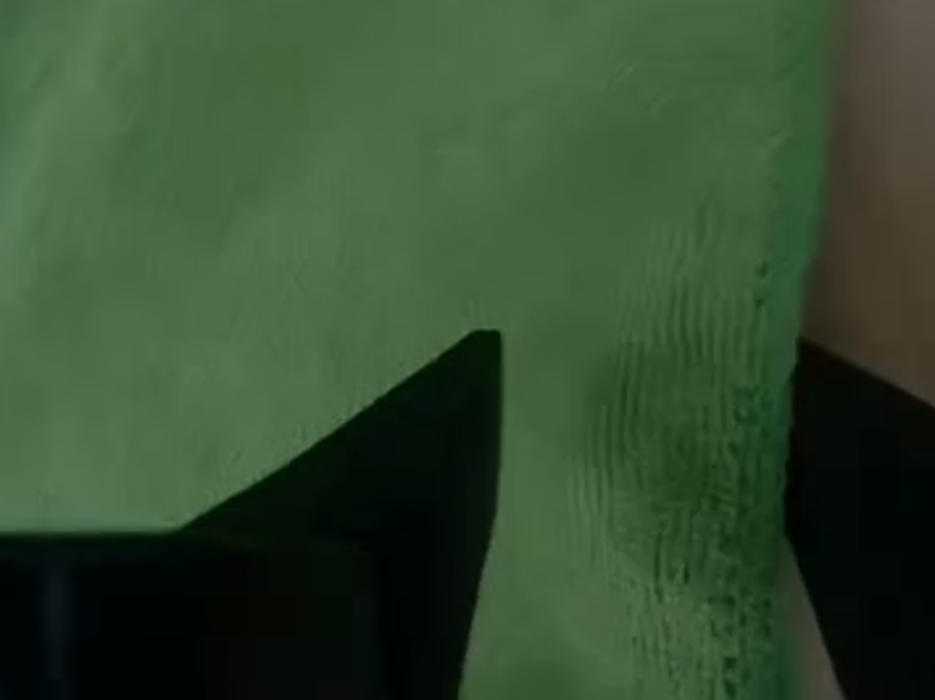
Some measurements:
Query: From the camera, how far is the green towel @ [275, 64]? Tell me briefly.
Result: It's roughly 142 mm from the lens.
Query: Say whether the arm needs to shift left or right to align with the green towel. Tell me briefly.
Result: Confirmed: left.
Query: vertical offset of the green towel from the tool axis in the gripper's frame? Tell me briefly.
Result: I'd say 33 mm up.
